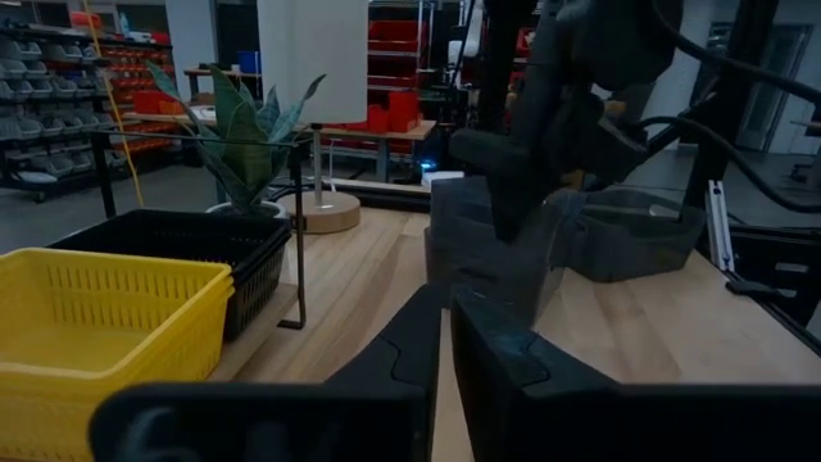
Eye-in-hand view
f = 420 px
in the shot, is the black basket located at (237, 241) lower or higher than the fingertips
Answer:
higher
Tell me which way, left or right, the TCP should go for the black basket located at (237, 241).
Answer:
left
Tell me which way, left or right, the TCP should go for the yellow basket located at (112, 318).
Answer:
left
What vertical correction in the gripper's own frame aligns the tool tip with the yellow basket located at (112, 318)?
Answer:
down: 0.097 m
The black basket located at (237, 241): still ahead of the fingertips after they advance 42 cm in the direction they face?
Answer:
no
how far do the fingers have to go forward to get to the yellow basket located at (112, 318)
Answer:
approx. 0.152 m
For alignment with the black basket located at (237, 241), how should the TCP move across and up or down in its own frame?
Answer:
left: 0.175 m, down: 0.082 m
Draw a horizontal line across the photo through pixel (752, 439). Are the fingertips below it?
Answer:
no
